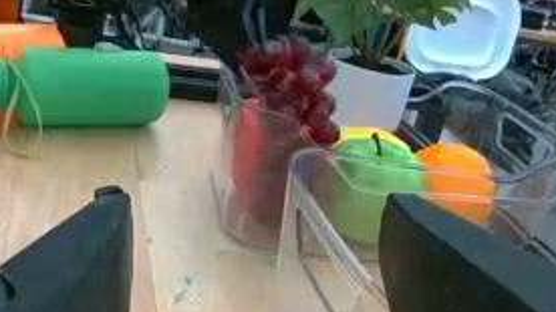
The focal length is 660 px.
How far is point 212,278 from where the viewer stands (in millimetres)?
431

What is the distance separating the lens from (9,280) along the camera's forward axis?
71 millimetres

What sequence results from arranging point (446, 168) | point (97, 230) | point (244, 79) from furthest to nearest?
1. point (446, 168)
2. point (244, 79)
3. point (97, 230)

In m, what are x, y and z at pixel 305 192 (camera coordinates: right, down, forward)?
(0.012, 0.018, 0.332)

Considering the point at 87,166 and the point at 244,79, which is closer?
the point at 244,79

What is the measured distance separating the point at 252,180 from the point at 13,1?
2491mm

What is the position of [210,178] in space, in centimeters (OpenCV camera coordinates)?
(-6.0, 1.9, 56.4)

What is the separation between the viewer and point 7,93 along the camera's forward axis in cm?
54.3

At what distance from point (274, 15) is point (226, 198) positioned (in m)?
0.143

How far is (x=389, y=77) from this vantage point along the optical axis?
0.697m

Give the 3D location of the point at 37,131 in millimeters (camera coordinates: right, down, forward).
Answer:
(-218, -21, 567)

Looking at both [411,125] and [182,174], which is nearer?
[182,174]

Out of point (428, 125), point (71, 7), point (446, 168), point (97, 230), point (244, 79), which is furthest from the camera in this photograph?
point (428, 125)

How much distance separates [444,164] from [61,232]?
482mm

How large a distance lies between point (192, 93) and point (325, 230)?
1.511 ft

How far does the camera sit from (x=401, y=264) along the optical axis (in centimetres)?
10.0

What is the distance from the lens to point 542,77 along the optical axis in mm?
3372

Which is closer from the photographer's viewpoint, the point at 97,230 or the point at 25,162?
the point at 97,230

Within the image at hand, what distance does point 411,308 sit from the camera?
0.319 ft

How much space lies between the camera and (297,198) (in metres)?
0.341

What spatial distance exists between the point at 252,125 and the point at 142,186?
11.9 centimetres

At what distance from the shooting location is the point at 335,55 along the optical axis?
28.53 inches

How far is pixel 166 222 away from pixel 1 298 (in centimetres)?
42.0
